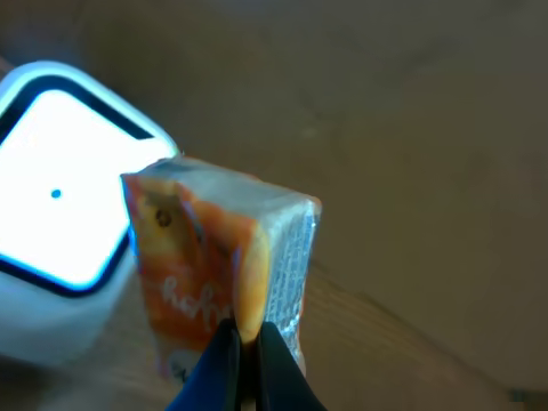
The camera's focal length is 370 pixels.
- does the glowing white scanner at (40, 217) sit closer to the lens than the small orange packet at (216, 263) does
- no
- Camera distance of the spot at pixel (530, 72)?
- Looks like 0.189 metres.
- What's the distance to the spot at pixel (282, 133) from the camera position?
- Around 0.248 metres.
